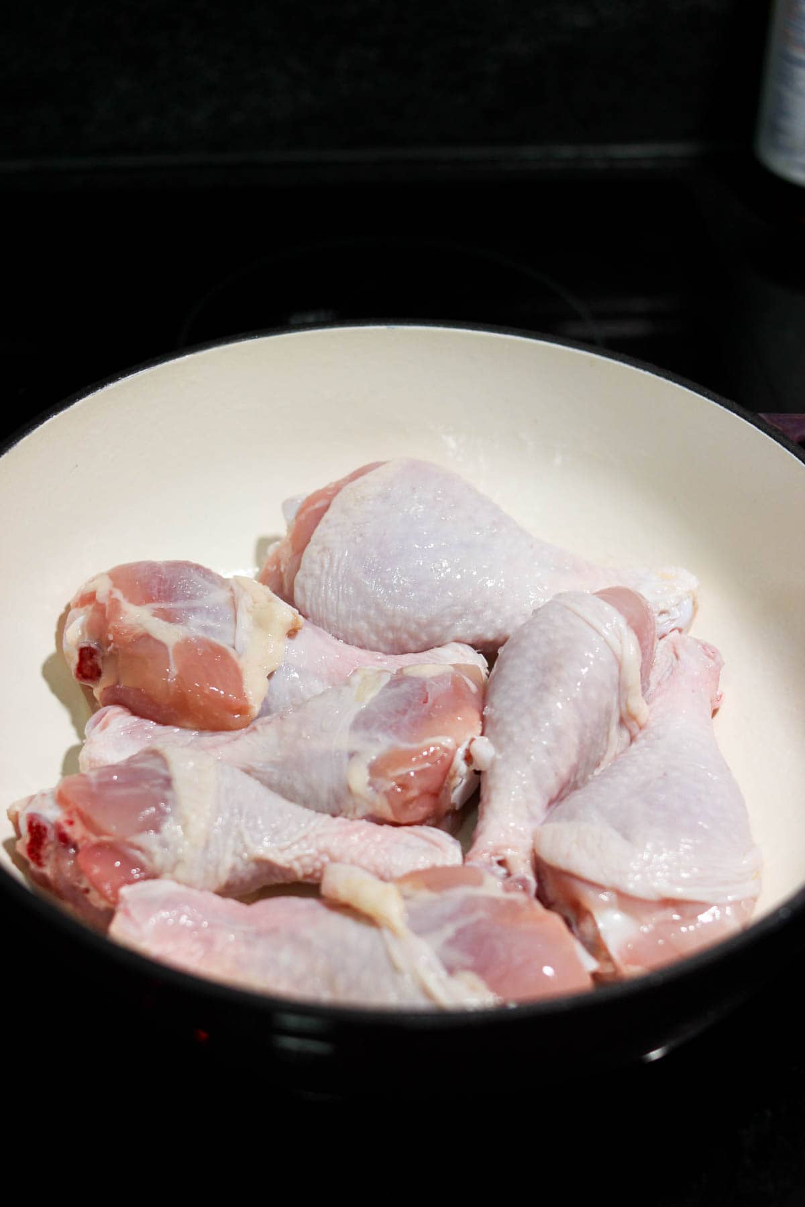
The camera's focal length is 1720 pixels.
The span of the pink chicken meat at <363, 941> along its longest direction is 13.0 cm.
